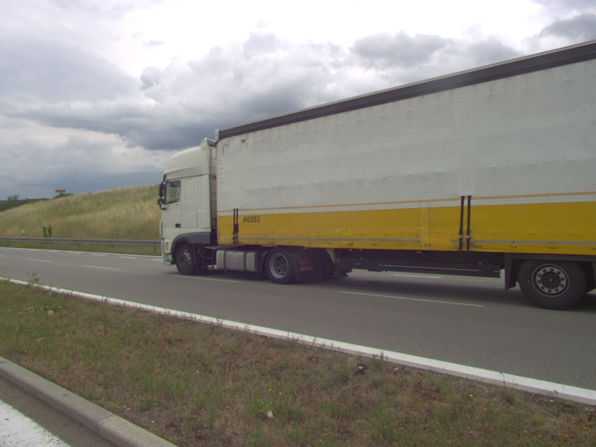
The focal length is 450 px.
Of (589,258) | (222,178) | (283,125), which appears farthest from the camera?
(222,178)

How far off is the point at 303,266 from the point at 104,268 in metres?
9.66

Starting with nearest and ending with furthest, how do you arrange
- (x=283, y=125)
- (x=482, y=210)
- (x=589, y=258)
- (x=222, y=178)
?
(x=589, y=258)
(x=482, y=210)
(x=283, y=125)
(x=222, y=178)

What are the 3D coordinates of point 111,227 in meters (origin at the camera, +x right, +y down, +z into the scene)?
(-14.91, 0.35, 35.10)

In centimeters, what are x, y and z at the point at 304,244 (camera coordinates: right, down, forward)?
(14, 47, 1056)

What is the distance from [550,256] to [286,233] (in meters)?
5.38

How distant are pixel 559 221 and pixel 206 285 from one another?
7454 mm

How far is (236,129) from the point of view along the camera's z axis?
11.9 metres

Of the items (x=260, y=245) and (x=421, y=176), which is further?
(x=260, y=245)

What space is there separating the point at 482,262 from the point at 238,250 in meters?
6.04

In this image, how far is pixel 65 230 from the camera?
39.8 meters

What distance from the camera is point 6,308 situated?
822cm

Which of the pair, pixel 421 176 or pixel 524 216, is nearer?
pixel 524 216

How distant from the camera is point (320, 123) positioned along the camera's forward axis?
10.2 meters

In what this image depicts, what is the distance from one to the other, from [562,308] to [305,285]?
4937 millimetres

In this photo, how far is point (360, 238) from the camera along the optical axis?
31.6 ft

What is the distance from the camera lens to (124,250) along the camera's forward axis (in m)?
29.0

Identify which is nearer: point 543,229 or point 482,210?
point 543,229

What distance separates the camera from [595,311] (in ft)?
24.1

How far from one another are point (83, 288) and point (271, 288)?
15.0 feet

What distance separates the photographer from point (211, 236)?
12.6m

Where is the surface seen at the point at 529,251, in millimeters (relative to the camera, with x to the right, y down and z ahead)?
(3761, 437, 7752)

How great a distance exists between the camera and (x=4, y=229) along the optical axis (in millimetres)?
48556
